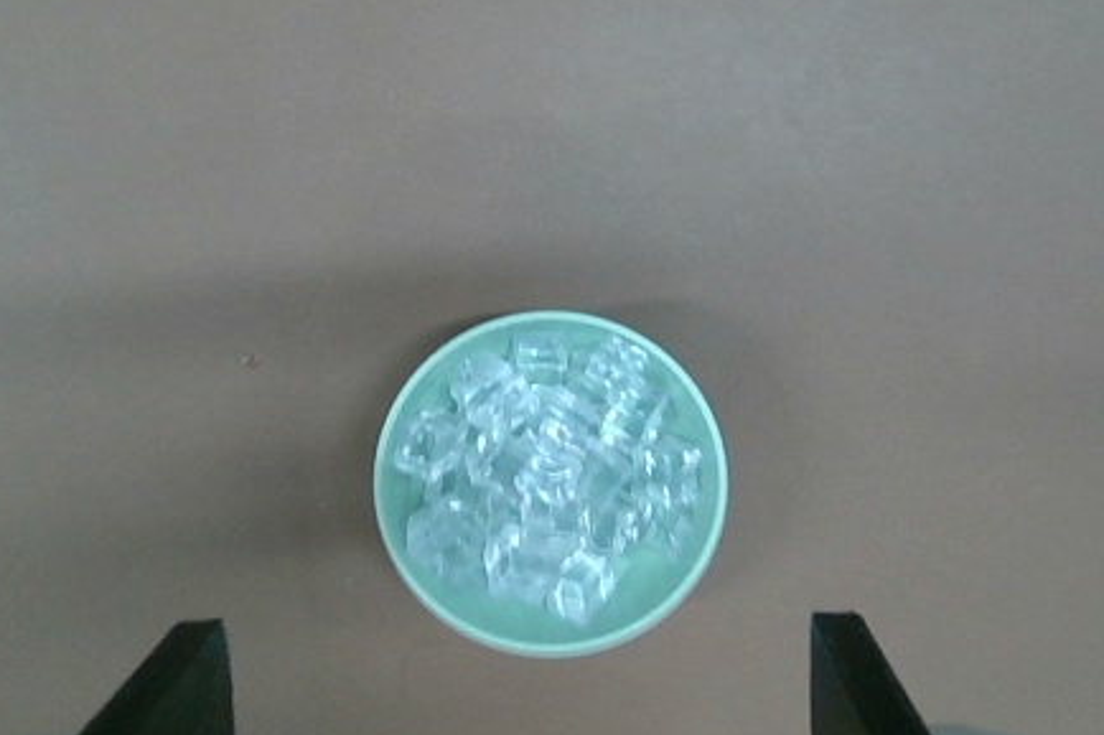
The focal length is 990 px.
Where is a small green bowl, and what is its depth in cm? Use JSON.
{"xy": [657, 578], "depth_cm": 38.6}
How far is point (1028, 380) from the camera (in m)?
0.424
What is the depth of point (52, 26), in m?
0.404
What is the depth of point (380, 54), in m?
0.407
